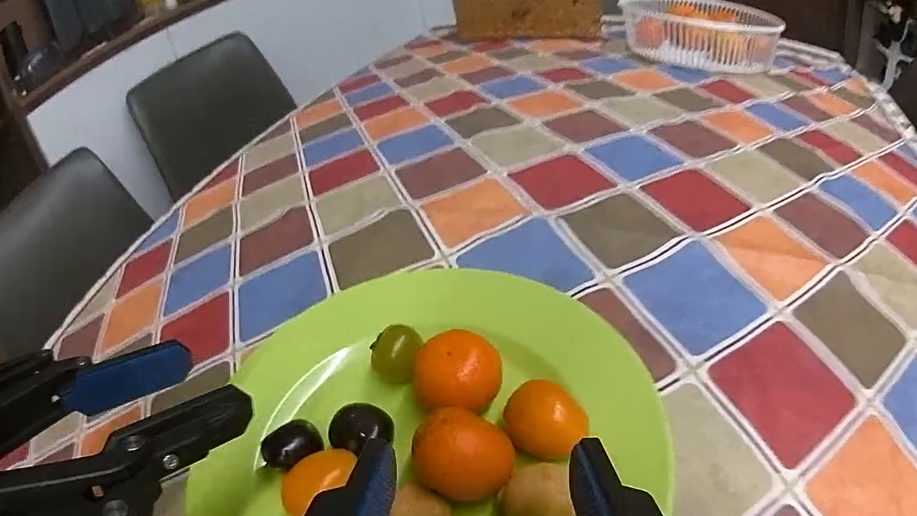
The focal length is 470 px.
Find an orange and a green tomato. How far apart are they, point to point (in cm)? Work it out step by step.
Orange: pixel (460, 452), depth ~ 16.3 cm
Green tomato: pixel (393, 353), depth ~ 22.2 cm
Difference in the image plane ~ 4.7 cm
Depth difference = 22.2 - 16.3 = 5.9 cm
Straight-line distance = sqrt(difference in the image plane**2 + depth difference**2) = sqrt(4.7**2 + 5.9**2) = 7.5 cm
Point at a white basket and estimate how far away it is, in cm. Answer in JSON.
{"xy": [738, 45], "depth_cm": 49.1}
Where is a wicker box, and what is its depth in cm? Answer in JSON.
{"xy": [544, 8], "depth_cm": 64.9}
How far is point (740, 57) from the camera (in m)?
0.501
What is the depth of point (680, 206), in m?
0.309
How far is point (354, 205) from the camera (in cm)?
36.9
